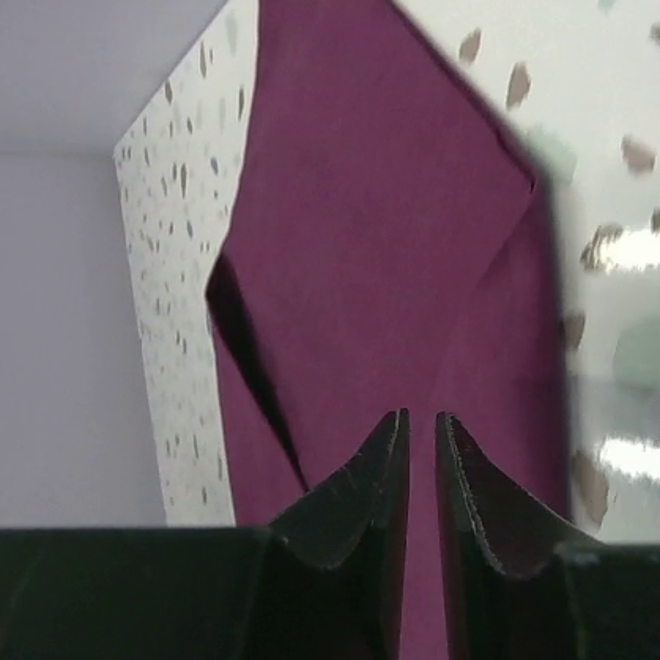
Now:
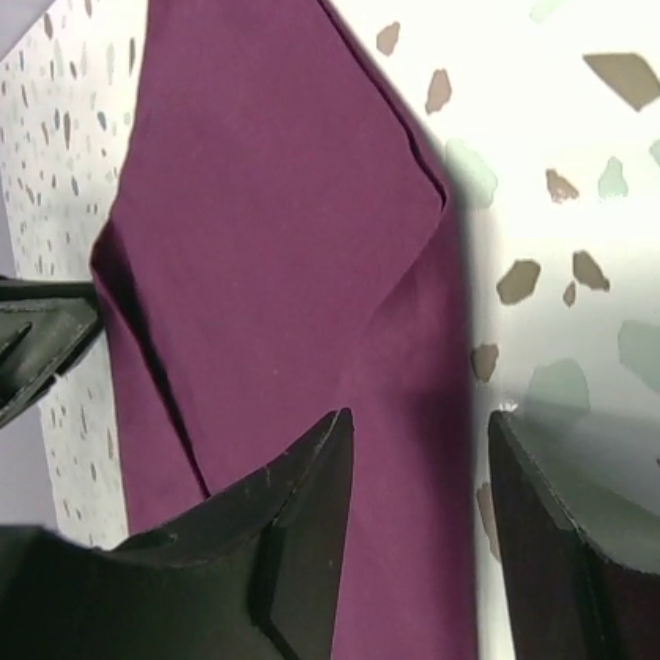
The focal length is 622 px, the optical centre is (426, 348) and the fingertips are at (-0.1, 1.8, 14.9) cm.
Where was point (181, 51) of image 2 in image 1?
[286, 91]
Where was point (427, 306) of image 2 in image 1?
[518, 281]
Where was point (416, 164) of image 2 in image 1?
[503, 155]
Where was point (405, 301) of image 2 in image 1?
[497, 280]
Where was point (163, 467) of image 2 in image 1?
[269, 482]
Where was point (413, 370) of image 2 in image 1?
[506, 345]
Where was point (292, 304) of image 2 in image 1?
[390, 305]
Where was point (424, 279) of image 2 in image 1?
[514, 256]
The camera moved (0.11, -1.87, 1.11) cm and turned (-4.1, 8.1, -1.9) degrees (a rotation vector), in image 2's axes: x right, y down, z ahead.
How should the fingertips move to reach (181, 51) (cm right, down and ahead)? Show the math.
Same point in image 1: (286, 91)
Lens distortion: small
Corrected for the turn = (286, 91) rotated by (4.1, -8.1, 1.9) degrees = (193, 18)
Disparity in y = 18 - 51 = -33 px
Pixels from centre = 18 - 348 = -330 px
Depth = (focal length × move down - pixels from centre × move ahead) / disparity = (622 × (-1.87) - (-330) × 1.11) / (-33) = (-1163.14 - (-366.3)) / (-33) = -796.84 / (-33) = 24.1 cm
Right of the camera ≈ -9.6 cm
Down from the camera ≈ -11.7 cm
From the fingertips = (right, down, depth) - fingertips = (-9.6, -11.7, 24.1) - (-0.1, 1.8, 14.9) = (-9.5, -13.5, 9.2) cm
Between the fingers? no
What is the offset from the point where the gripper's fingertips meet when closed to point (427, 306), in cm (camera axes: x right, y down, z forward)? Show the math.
Same point in image 1: (518, 281)
Lens distortion: small
Corrected for the turn = (518, 281) rotated by (4.1, -8.1, 1.9) degrees = (433, 238)
Disparity in y = 238 - 306 = -68 px
Pixels from centre = 238 - 348 = -110 px
Depth = (focal length × move down - pixels from centre × move ahead) / disparity = (622 × (-1.87) - (-110) × 1.11) / (-68) = (-1163.14 - (-122.1)) / (-68) = -1041.04 / (-68) = 15.3 cm
Right of the camera = (x - centre x) × depth / focal length = (427 - 426) × 15.3 / 622 = 0.0 cm
Down from the camera = (y - centre y) × depth / focal length = (306 - 348) × 15.3 / 622 = -1.0 cm
From the fingertips = (right, down, depth) - fingertips = (0.0, -1.0, 15.3) - (-0.1, 1.8, 14.9) = (0.1, -2.8, 0.4) cm
Between the fingers? no
